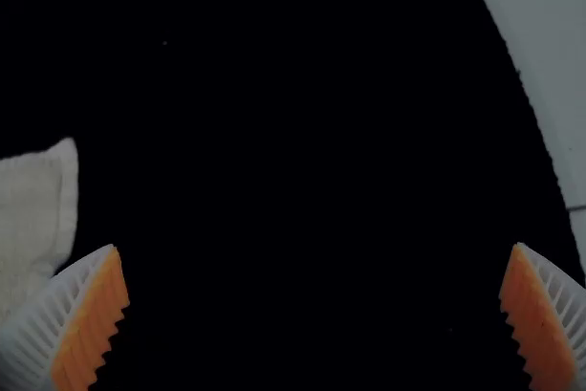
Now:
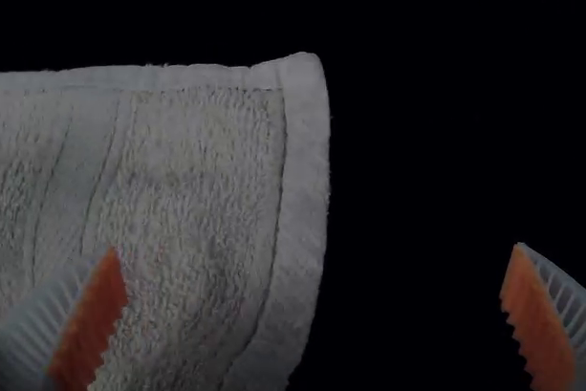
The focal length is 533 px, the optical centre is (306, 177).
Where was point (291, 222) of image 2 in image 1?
[66, 211]
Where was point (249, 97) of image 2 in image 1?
[48, 163]
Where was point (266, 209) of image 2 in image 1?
[56, 208]
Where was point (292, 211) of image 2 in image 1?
[66, 206]
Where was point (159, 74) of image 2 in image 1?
[10, 161]
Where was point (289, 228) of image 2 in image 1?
[65, 214]
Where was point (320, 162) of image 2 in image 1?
[77, 183]
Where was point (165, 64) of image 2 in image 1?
[13, 156]
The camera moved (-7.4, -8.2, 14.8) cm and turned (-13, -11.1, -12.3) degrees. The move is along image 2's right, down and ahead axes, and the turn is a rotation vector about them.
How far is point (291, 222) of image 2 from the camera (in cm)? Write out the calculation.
Same point in image 1: (66, 211)
Lens distortion: too large to triangulate
Estimated depth ≈ 14.5 cm
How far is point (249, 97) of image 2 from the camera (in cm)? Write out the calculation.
Same point in image 1: (48, 163)
Lens distortion: too large to triangulate
Estimated depth ≈ 16.2 cm
